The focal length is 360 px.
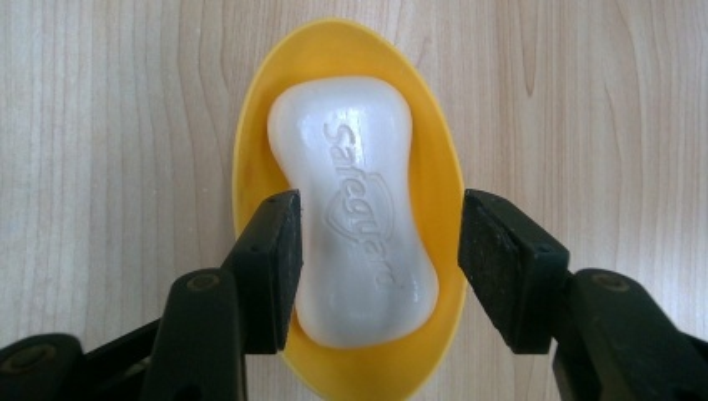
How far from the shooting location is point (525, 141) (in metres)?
0.192

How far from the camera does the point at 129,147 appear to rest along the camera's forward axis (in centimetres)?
15.8

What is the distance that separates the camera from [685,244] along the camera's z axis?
0.678 ft

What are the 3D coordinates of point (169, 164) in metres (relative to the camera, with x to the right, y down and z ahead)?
(-0.081, -0.016, 0.160)

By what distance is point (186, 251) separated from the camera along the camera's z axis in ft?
0.525

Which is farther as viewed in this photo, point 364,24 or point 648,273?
point 648,273

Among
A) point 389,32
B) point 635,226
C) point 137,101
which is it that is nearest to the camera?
point 137,101

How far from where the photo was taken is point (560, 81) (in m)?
0.197

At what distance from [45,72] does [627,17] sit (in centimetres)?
29.7

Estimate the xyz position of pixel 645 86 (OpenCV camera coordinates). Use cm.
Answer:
(16.8, -6.5, 20.7)

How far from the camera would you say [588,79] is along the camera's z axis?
20.0 cm

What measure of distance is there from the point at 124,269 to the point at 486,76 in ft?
0.645

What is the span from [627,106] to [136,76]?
255mm

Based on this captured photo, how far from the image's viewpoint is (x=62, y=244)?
0.152 metres

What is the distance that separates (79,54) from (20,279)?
0.098 meters

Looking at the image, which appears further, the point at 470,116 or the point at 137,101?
the point at 470,116

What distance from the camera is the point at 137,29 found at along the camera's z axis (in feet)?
0.525
